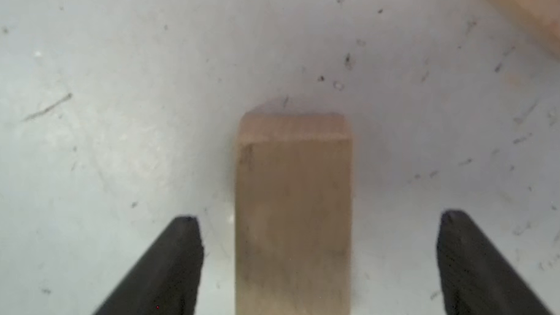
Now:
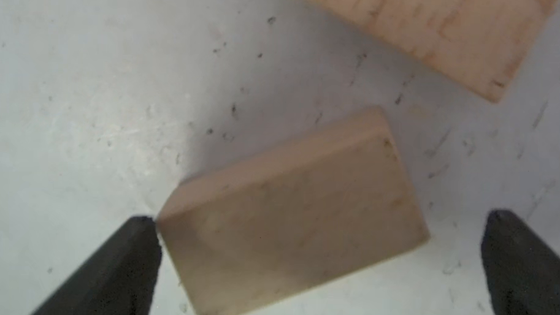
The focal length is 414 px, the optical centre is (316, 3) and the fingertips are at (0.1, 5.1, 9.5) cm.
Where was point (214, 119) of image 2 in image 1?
[328, 67]
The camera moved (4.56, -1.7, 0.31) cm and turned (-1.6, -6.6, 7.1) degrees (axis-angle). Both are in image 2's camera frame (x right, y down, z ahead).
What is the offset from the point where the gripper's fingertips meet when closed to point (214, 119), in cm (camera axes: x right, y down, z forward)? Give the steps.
Same point in image 1: (328, 67)
Lens distortion: small
With the camera's turn undone = (328, 67) rotated by (1.6, 6.6, -7.1) degrees = (383, 51)
Parallax in x = 383 − 214 = 169 px
Pixels from centre = 383 − 316 = 67 px
Depth = (focal length × move right − pixels from centre × move ahead) ÷ parallax = (414 × 4.56 − 67 × 0.31) ÷ 169 = (1887.84 − 20.77) ÷ 169 = 1867.07 ÷ 169 = 11.0 cm
Right of the camera ≈ -2.7 cm
Down from the camera ≈ 2.9 cm
From the fingertips = (right, down, depth) − fingertips = (-2.7, 2.9, 11.0) − (0.1, 5.1, 9.5) = (-2.8, -2.2, 1.5) cm
Would closing now pinch that exact spot? no
